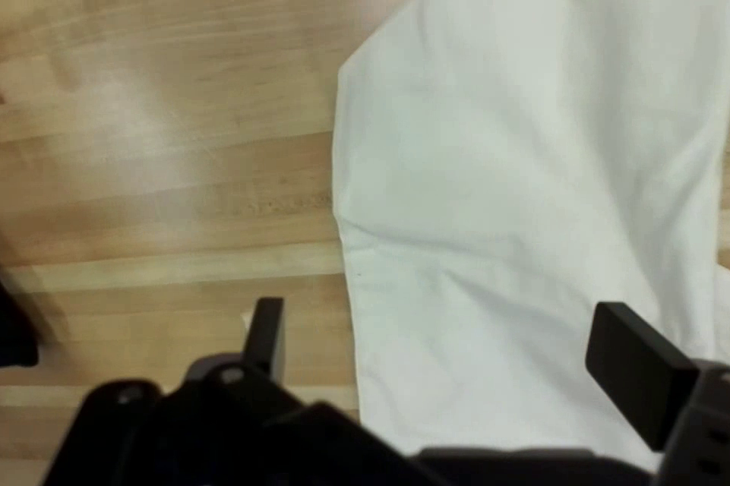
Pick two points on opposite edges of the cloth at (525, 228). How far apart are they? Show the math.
Actual size ≈ 23.5 cm
Endpoints: (339, 228), (718, 228)
Apparent size = 718 - 339 = 379 px
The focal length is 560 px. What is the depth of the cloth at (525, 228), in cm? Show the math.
Distance = focal length · actual size / apparent size = 560 · 23.5 / 379 = 34.7 cm
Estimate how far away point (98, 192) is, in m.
0.417
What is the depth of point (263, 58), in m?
0.345
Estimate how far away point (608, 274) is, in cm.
36.4
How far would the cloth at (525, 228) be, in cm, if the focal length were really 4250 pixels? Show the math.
Distance = focal length · actual size / apparent size = 4250 · 23.5 / 379 = 263.5 cm
